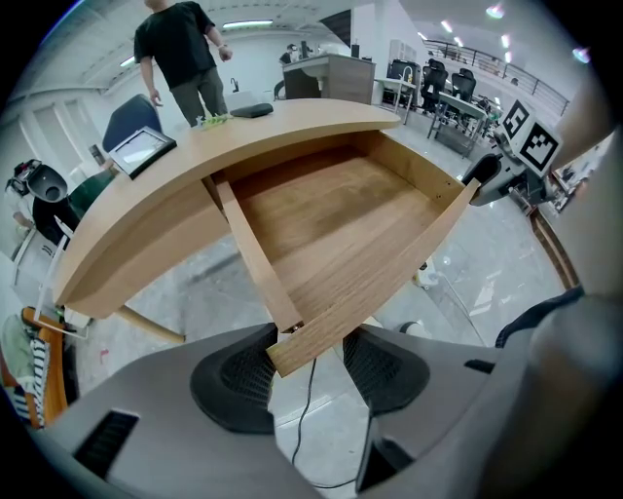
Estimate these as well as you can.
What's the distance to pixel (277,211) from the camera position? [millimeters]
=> about 168 millimeters
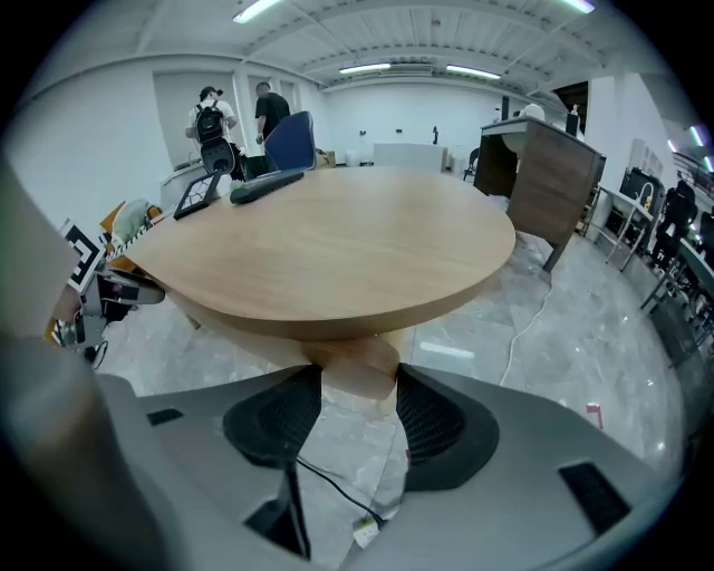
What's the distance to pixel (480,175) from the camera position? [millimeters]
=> about 1047 millimeters
